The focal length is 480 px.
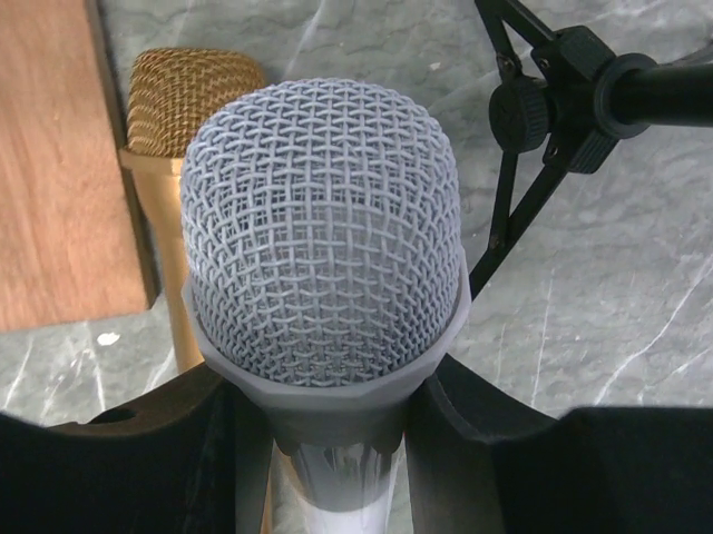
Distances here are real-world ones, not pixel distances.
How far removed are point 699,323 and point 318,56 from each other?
9.54 inches

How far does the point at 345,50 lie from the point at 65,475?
171mm

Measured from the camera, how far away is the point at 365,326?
7.5cm

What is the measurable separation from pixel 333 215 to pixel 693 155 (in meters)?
0.231

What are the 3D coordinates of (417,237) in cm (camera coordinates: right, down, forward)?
(0.9, -0.5, 7.4)

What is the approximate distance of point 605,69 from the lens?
0.130 meters

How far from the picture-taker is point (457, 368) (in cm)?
10.0

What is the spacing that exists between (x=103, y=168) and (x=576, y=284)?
0.695 ft

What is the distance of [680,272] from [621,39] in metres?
0.122

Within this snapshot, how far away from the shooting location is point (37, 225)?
168 millimetres

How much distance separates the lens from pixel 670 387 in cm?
27.1

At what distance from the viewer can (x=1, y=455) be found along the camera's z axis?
38 mm

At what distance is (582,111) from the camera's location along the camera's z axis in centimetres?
13.7

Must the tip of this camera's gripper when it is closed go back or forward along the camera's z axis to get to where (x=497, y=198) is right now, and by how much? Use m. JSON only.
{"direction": "forward", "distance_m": 0.035}

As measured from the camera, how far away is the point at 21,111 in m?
0.156

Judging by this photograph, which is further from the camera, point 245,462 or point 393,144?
point 245,462

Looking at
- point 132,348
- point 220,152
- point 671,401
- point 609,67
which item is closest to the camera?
point 220,152

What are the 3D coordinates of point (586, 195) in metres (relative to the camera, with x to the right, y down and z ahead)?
(0.106, -0.033, 0.221)

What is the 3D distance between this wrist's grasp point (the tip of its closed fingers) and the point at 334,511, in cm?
5.1

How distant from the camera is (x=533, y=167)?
211mm

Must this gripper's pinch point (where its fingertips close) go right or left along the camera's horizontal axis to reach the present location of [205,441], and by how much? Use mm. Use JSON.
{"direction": "left", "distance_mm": 18}

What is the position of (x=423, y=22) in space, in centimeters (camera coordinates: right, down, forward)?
(2.6, -9.3, 18.3)

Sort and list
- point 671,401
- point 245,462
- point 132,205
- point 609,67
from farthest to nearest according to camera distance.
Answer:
point 671,401 → point 132,205 → point 609,67 → point 245,462

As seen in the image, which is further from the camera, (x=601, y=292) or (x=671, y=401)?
(x=671, y=401)

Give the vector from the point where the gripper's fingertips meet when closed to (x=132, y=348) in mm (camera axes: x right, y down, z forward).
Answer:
(-89, 16, 52)

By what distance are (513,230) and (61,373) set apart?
0.189m
